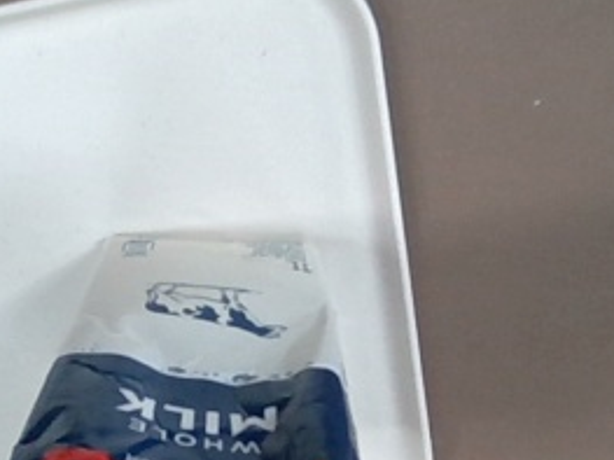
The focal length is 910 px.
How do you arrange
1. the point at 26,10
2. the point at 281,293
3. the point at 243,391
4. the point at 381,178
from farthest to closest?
the point at 381,178 > the point at 26,10 > the point at 281,293 > the point at 243,391

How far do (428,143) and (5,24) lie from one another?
0.14 m

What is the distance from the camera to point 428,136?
32.0 cm

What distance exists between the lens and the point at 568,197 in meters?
0.33

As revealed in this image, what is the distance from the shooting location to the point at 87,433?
17.1cm

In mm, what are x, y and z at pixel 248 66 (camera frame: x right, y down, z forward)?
(-20, -52, 304)

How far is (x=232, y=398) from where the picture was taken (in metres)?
0.20

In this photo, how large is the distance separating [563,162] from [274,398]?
17.0 cm

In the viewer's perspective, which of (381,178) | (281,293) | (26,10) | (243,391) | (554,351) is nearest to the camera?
(243,391)

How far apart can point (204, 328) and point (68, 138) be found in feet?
0.34

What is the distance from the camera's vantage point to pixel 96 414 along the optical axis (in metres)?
0.18

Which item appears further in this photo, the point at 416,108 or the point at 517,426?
the point at 517,426

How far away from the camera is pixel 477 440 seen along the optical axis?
1.141 feet

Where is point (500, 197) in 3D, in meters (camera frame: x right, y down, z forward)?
(0.067, -0.011, 0.327)

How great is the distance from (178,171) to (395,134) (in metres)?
0.07

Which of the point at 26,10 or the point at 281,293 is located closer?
the point at 281,293

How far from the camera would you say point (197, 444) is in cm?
17.9

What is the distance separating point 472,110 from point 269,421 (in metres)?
0.17

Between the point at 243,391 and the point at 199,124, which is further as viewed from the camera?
the point at 199,124

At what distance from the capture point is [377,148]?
1.029 feet

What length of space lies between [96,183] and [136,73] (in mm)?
39

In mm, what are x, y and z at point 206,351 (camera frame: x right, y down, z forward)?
(-25, 30, 220)

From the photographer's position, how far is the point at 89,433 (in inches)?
6.75
